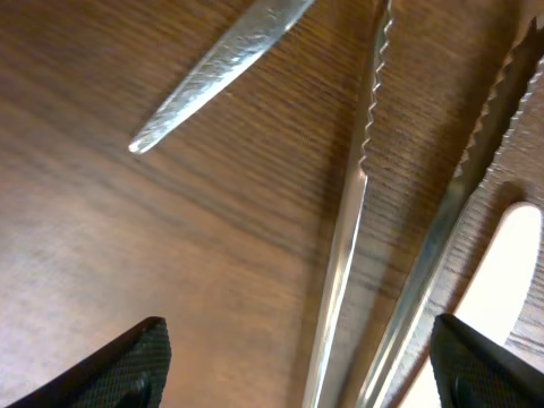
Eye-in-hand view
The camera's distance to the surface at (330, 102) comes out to 11.0cm.
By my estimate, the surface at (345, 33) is 10.3cm from the camera.
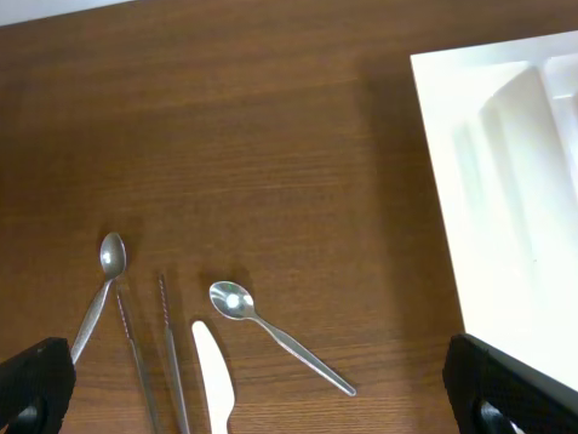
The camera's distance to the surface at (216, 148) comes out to 37.7cm.
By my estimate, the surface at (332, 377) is 31.2cm from the camera.
